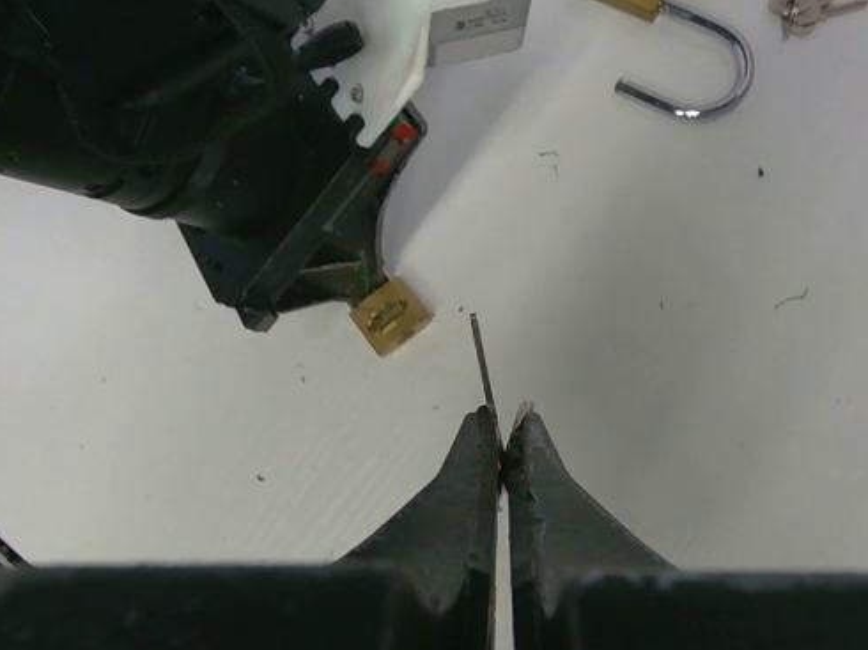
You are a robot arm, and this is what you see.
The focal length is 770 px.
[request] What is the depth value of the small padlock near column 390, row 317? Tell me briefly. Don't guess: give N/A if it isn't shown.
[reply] Roughly 14.1 in from the viewpoint.
